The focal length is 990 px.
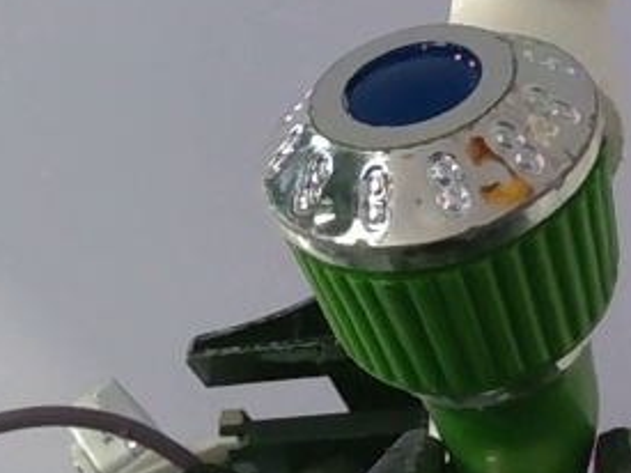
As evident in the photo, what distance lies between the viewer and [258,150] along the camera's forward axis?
787 mm

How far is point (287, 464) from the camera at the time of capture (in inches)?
13.91

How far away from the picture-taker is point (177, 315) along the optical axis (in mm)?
739

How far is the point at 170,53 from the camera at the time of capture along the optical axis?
831mm

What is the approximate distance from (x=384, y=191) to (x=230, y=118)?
70.4 cm

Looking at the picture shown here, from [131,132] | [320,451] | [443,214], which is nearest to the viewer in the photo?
[443,214]

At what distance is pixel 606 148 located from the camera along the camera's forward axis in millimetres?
104

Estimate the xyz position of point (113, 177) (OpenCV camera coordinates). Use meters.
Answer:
(-0.142, -0.041, 0.792)

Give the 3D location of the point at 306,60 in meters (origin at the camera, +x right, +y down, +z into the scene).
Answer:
(-0.002, -0.136, 0.815)

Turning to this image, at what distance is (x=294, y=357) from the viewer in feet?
1.176

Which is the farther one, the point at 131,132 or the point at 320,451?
the point at 131,132

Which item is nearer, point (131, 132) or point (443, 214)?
point (443, 214)

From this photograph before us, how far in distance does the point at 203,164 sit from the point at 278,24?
0.134 metres

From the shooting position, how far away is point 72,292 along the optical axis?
758mm

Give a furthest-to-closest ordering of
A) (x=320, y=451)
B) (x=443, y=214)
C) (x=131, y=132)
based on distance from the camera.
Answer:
1. (x=131, y=132)
2. (x=320, y=451)
3. (x=443, y=214)

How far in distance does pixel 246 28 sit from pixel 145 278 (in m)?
0.220

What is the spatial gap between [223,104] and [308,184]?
0.705m

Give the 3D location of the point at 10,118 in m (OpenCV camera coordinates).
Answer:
(-0.220, -0.085, 0.824)

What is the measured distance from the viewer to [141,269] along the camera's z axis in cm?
75.8

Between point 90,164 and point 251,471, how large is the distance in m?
0.480

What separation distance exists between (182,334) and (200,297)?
30mm

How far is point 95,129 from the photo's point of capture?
2.660 ft
